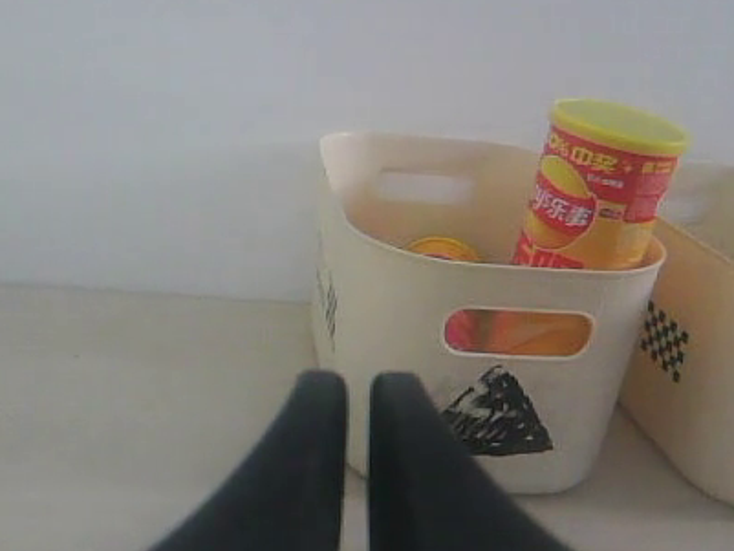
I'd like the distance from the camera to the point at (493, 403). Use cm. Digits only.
46

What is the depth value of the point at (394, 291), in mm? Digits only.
432

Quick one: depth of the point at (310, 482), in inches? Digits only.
3

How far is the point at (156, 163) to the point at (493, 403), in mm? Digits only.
314

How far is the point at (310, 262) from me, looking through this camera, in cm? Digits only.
69

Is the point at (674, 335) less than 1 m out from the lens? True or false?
true

